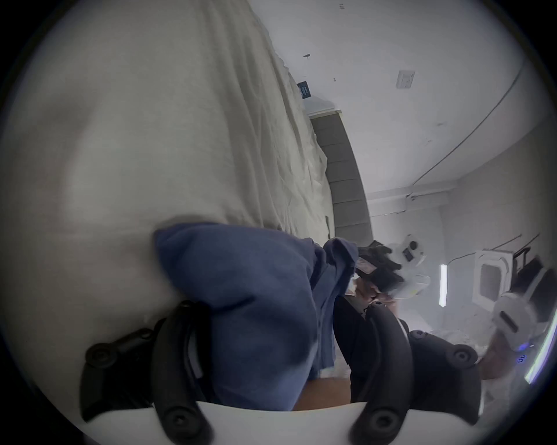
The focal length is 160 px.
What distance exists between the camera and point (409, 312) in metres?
3.320

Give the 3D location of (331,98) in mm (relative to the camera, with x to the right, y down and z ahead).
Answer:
(444, -1050, 1088)

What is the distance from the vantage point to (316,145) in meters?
1.081

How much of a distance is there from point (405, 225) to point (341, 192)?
5251 millimetres

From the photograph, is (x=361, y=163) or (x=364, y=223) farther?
(x=361, y=163)

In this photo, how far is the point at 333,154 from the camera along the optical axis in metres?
1.137

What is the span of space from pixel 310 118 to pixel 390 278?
1.437 meters

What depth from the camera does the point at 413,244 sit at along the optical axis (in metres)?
0.212

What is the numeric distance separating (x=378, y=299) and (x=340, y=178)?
0.997m

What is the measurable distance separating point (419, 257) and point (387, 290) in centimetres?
7.5

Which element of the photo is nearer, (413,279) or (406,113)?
(413,279)

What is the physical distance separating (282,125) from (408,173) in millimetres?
3981

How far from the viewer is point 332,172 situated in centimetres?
112.4

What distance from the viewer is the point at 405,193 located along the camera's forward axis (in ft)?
13.228

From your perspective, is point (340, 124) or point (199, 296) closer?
point (199, 296)

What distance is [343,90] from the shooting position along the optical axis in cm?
98.9

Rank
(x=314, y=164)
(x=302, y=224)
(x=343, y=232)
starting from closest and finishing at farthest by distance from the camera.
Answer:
1. (x=302, y=224)
2. (x=314, y=164)
3. (x=343, y=232)

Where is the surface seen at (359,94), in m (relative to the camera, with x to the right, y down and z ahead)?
(0.676, -1.088, 1.008)

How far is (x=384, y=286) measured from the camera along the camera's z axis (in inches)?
8.27

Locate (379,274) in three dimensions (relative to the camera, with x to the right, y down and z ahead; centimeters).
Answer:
(14.8, 7.6, 20.9)

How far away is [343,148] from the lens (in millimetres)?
1123

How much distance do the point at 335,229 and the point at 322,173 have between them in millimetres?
378

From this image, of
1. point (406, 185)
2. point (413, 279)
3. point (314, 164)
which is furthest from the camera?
point (406, 185)
